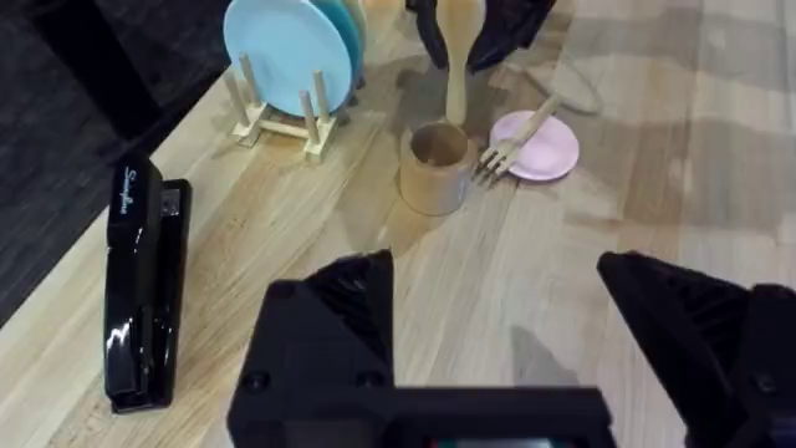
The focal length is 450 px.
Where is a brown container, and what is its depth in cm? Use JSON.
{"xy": [438, 153], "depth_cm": 37.9}
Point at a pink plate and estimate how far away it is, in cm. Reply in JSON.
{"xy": [551, 149], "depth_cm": 40.8}
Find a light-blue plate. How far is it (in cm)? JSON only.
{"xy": [277, 30], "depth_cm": 36.3}
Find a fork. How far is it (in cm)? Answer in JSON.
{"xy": [499, 157], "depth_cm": 39.7}
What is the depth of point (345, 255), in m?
0.36
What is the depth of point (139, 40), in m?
1.59
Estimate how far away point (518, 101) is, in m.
0.45
